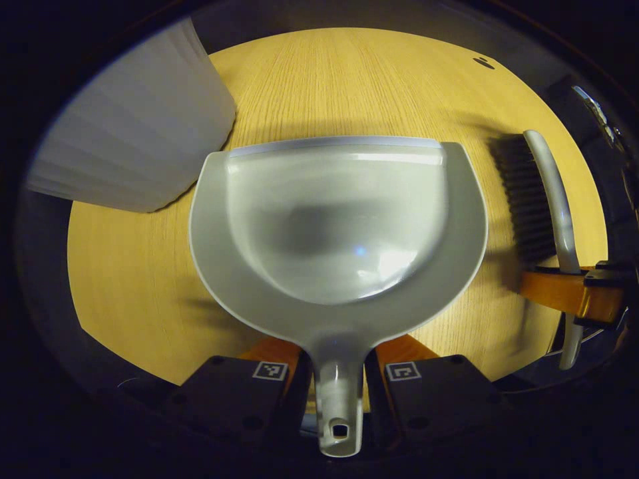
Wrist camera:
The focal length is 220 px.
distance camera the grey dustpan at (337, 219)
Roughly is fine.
The z-distance from the camera to the grey dustpan at (337, 219) is 16 cm.
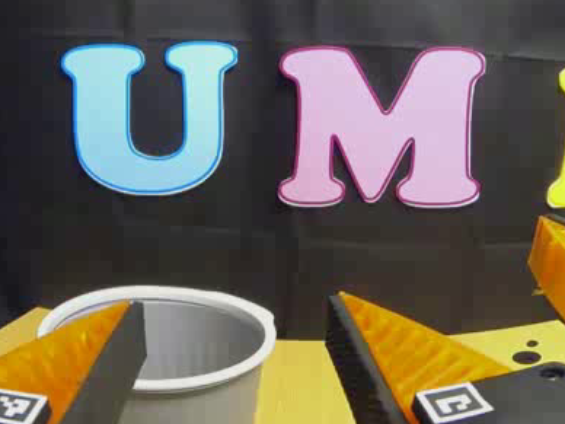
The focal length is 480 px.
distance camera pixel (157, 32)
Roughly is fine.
The z-distance from the camera to pixel (157, 32) is 75 cm.
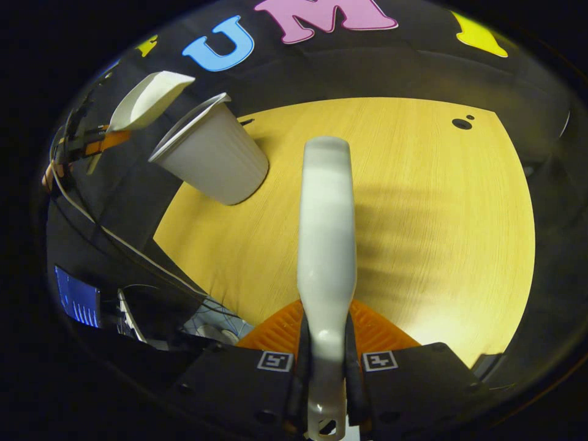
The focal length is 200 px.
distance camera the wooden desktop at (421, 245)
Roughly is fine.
The z-distance from the camera to the wooden desktop at (421, 245) is 23 cm.
